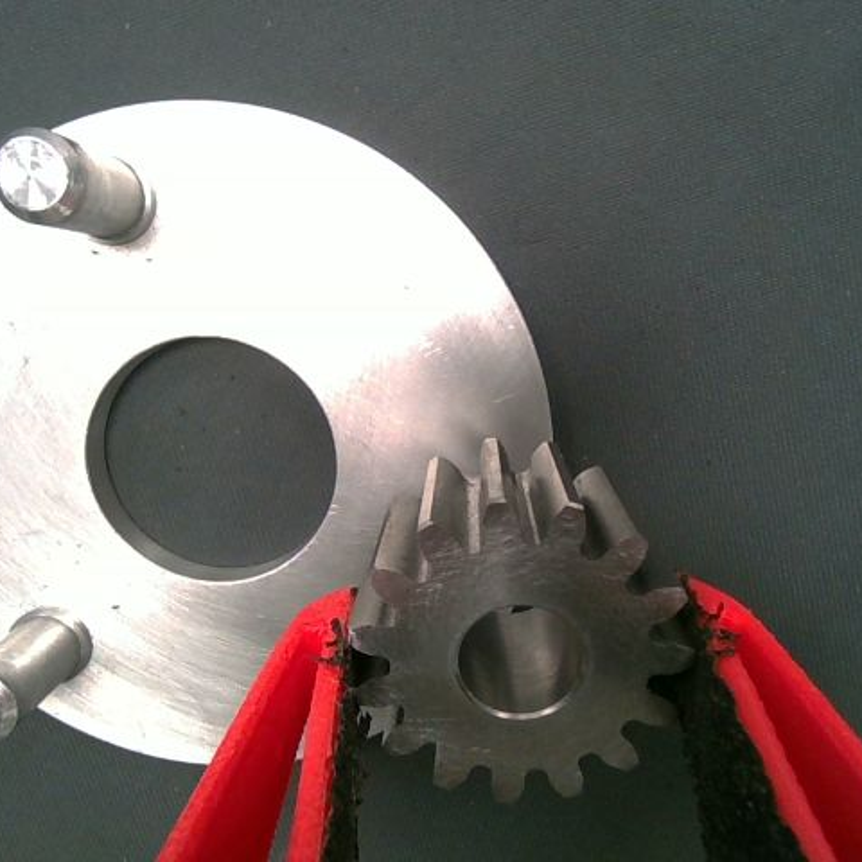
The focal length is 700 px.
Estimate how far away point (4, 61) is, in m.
0.129
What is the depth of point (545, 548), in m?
0.078
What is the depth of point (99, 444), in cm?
13.9
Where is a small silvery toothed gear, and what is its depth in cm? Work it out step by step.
Pixel: (548, 609)
Opposite edges: (368, 579), (685, 667)
Size in pixels = sqrt((685 - 368)^2 + (667 - 579)^2) = 329 px
Real size ≈ 3.9 cm
Depth = focal length * real size / size in pixels = 700 * 3.9 / 329 = 8.3 cm
